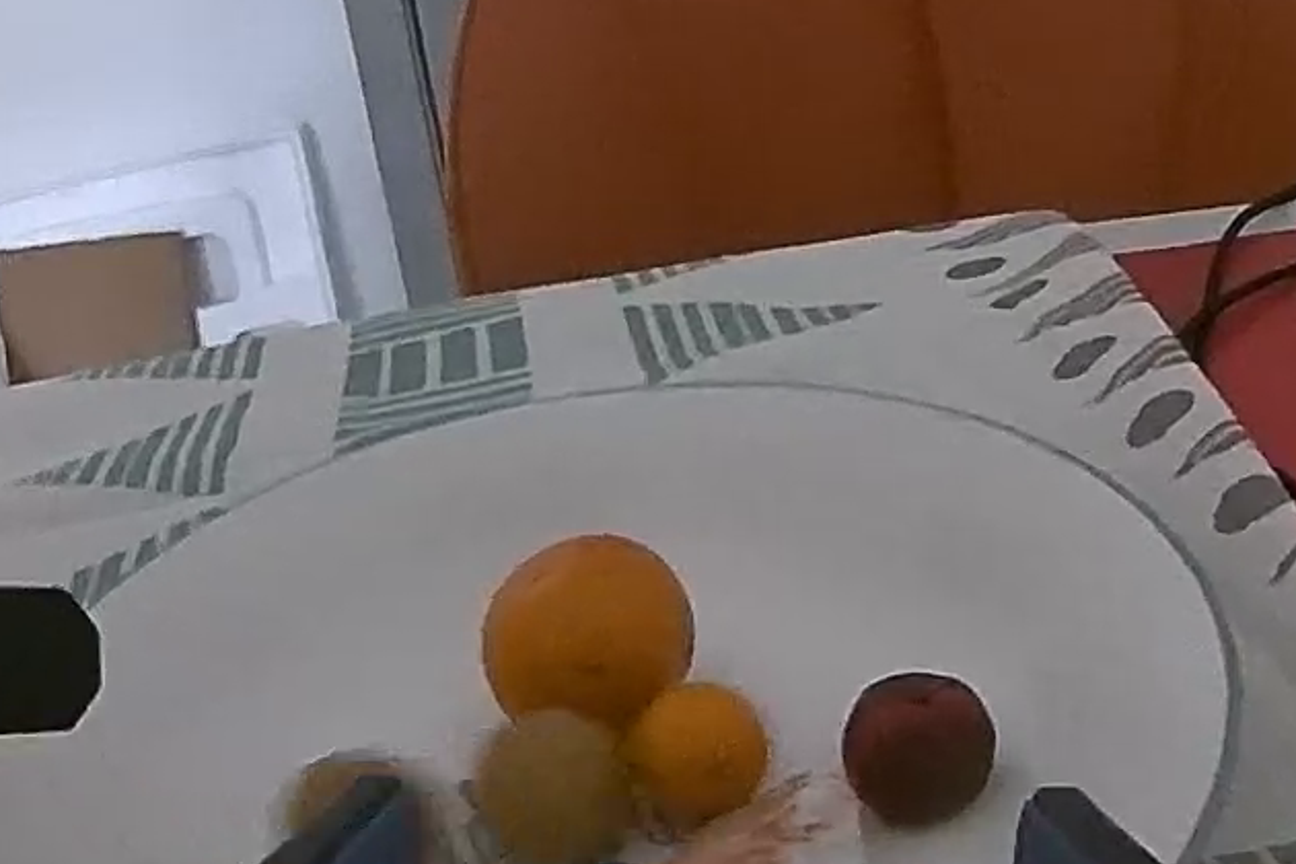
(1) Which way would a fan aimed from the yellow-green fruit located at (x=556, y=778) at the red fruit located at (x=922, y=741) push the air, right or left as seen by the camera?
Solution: right
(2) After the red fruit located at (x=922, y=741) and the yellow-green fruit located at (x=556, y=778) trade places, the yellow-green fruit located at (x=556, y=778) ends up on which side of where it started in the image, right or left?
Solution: right
